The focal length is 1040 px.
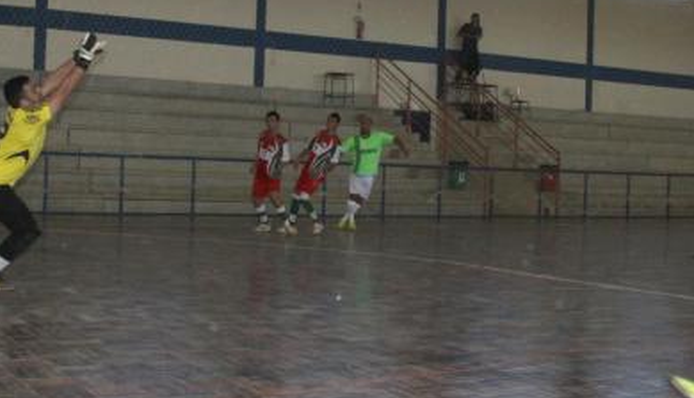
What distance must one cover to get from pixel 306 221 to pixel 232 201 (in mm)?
2893

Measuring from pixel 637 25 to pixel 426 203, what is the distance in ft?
40.7

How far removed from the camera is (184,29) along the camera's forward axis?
26.0 metres

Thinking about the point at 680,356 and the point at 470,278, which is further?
the point at 470,278

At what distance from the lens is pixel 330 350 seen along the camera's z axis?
250 inches

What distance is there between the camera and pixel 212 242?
14784 mm

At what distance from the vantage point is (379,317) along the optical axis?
7.87m

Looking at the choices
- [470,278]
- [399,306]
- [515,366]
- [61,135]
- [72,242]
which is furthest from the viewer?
[61,135]

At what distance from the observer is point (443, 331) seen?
7236 mm

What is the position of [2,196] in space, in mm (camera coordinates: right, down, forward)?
(-2841, -22, 8532)

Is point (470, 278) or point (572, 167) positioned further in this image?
point (572, 167)

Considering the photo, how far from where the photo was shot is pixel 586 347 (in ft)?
22.1

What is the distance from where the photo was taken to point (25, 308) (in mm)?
7636

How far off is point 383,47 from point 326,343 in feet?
74.6

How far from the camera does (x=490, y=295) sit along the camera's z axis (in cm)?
934

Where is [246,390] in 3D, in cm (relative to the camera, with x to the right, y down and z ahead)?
(-50, 95, 519)

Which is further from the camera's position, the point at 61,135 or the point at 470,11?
the point at 470,11

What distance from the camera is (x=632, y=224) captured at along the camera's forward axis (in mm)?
24517

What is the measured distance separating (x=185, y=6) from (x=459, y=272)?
16.6 meters

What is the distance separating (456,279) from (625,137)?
2274 cm

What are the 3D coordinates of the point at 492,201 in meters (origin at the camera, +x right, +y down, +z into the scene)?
(3.60, 0.07, 25.99)

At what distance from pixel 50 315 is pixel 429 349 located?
2744 mm

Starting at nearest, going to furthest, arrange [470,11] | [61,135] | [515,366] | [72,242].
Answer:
[515,366] < [72,242] < [61,135] < [470,11]
